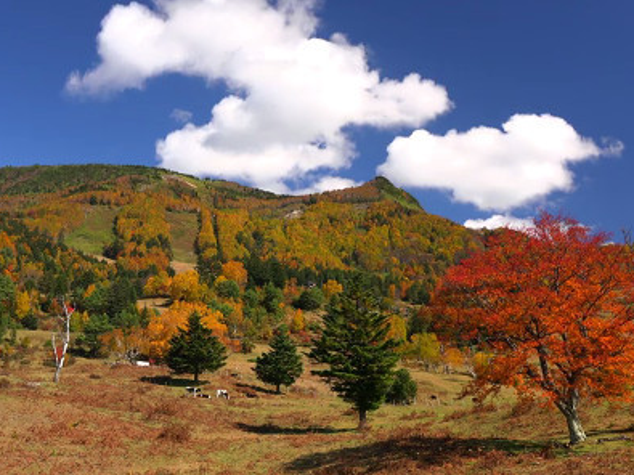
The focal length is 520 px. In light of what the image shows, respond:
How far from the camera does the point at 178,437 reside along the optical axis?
41.6m

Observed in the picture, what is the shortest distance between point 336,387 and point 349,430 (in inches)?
158

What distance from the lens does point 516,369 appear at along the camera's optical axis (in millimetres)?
23564

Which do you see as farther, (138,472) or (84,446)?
(84,446)

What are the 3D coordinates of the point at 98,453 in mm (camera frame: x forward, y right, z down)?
(35532, -14322, 14277)

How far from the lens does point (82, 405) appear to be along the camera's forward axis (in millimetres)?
56005

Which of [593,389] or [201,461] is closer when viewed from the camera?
[593,389]

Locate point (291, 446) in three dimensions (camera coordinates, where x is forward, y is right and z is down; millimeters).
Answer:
(39566, -1846, 15783)

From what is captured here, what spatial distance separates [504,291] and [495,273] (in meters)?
1.00

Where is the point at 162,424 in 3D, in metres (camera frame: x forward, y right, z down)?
(48.76, -13.96, 17.11)

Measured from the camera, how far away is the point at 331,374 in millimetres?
48627

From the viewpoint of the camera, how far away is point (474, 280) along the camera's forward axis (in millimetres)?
24680

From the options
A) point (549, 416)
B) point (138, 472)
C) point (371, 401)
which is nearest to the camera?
point (138, 472)

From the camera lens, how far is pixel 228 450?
3919cm

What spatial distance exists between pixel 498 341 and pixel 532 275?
12.0 ft

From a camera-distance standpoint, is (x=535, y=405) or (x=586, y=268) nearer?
(x=586, y=268)

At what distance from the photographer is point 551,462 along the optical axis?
22.0 m

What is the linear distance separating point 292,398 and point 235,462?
148 ft

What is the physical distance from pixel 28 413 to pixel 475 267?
4145 cm

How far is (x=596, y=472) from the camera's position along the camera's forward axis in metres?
19.0

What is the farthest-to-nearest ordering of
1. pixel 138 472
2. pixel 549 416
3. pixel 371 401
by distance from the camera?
pixel 371 401
pixel 549 416
pixel 138 472

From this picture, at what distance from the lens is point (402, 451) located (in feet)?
99.4

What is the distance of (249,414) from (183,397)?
1260cm
